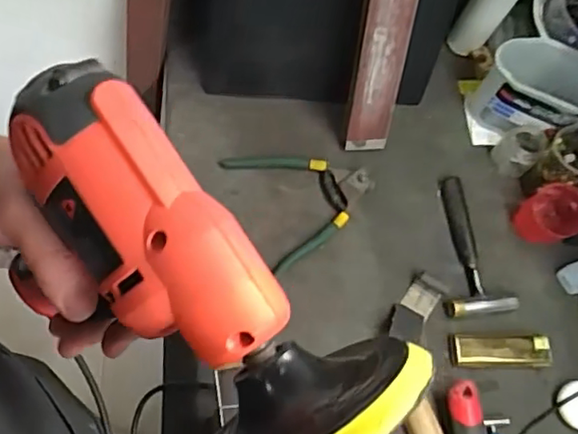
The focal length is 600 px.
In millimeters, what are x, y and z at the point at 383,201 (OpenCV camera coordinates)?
(115, -17, 789)

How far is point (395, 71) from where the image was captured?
735 mm

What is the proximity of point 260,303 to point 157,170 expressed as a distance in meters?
0.072

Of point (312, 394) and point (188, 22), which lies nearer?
point (312, 394)

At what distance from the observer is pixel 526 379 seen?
72.2cm

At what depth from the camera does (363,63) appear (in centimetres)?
72.9

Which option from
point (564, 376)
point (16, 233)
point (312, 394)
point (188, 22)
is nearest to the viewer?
point (312, 394)

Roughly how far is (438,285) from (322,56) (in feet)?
1.034

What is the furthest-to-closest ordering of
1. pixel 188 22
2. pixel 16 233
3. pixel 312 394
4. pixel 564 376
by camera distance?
pixel 188 22
pixel 564 376
pixel 16 233
pixel 312 394

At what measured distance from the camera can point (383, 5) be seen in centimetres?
68.4

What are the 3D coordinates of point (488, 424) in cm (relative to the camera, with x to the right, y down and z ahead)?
(22.2, 23.6, 69.5)

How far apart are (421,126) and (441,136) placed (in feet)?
0.096

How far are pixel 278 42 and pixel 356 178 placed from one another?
0.198 m

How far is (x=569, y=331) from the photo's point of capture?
748 mm

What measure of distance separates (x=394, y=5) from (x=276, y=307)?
513 mm

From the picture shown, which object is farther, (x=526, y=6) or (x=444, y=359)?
(x=526, y=6)

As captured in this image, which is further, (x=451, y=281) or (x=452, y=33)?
(x=452, y=33)

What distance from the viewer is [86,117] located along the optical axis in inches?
9.81

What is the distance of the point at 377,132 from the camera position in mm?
788

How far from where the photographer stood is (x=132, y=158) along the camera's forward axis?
0.819 feet

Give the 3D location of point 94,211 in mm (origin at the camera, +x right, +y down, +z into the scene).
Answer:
(-84, -2, 249)

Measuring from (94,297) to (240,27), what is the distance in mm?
581

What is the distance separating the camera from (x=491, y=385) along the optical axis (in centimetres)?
71.9
